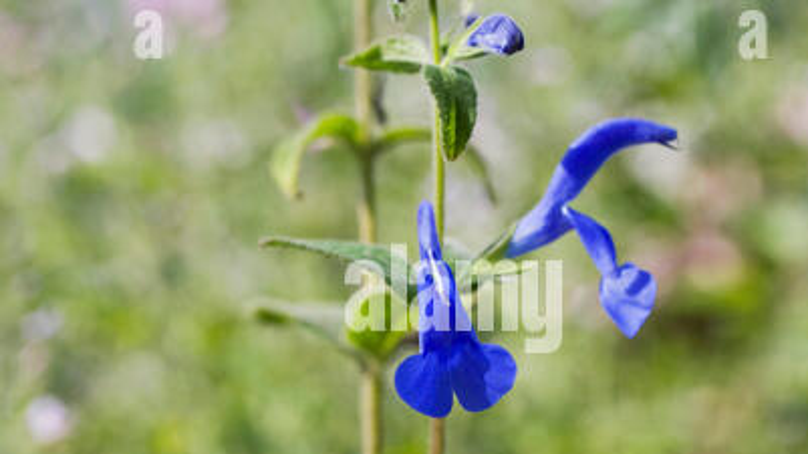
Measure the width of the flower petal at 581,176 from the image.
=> 0.008m
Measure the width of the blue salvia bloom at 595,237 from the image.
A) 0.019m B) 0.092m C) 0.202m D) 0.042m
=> D
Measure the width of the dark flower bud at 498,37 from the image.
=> 0.008m
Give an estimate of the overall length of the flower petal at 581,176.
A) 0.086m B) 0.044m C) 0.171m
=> B
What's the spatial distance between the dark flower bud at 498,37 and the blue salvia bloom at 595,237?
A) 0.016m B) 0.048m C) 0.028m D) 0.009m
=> B
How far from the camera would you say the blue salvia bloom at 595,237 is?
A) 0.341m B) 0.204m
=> A
